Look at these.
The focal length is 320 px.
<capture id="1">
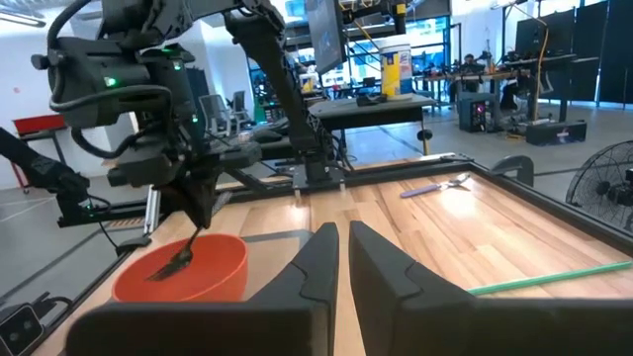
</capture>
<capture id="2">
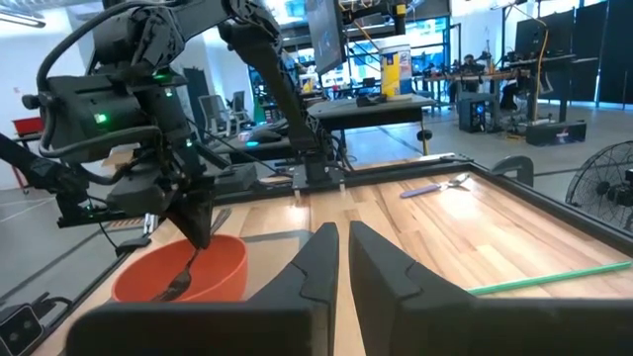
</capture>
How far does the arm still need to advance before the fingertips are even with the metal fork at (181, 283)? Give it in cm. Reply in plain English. 23.7 centimetres forward.
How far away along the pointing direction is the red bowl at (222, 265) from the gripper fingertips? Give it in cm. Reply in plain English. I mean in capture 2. Estimated 26.1 centimetres.
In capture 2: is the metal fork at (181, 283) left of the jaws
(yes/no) Yes
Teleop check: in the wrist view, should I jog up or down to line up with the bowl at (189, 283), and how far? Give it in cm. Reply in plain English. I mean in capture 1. Shift 22.1 centimetres down to line up.
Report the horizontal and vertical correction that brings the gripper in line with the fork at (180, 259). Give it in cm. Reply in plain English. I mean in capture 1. Needs 18.7 centimetres left and 18.7 centimetres down to point at the fork at (180, 259).
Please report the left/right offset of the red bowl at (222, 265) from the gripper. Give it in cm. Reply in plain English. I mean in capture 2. Probably 13.5 centimetres left.
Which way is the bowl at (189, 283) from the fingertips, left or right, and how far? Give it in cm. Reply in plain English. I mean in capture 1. Roughly 17.8 centimetres left for the bowl at (189, 283).
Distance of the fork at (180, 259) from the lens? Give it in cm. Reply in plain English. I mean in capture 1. Approximately 41.4 centimetres.
